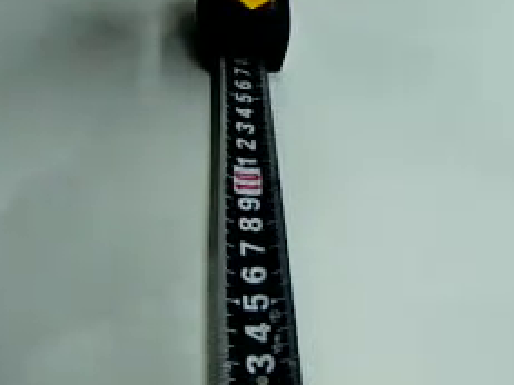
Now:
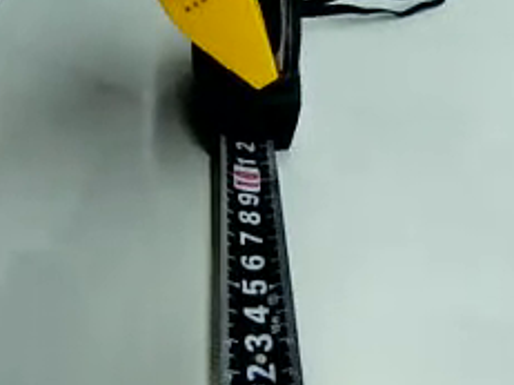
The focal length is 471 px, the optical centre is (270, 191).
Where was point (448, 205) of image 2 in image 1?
[422, 132]
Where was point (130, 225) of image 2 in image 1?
[133, 142]
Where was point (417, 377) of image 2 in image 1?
[388, 274]
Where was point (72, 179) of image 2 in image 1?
[81, 104]
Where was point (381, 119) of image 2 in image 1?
[365, 57]
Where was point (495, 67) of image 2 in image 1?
[475, 19]
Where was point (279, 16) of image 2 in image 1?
out of view
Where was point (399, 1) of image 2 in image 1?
out of view
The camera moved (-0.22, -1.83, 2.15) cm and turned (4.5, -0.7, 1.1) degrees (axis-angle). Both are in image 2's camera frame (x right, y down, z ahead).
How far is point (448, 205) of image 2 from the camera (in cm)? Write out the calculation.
Same point in image 1: (422, 132)
Lens distortion: too large to triangulate
Depth: about 19.1 cm
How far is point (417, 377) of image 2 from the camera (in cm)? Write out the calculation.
Same point in image 1: (388, 274)
Lens distortion: too large to triangulate
Depth: about 14.0 cm
